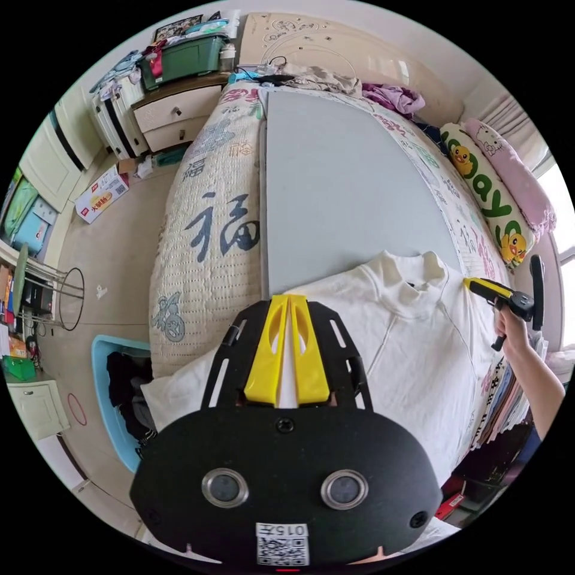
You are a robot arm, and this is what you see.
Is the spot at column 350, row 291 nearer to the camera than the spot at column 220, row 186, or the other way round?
Should be the spot at column 350, row 291.
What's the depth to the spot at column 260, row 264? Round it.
The camera is 8 in from the spot at column 260, row 264.
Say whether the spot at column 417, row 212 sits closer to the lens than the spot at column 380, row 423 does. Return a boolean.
false
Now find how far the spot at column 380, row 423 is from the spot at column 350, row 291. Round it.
That's roughly 6 in.
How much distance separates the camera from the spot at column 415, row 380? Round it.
Roughly 7 in from the viewpoint.
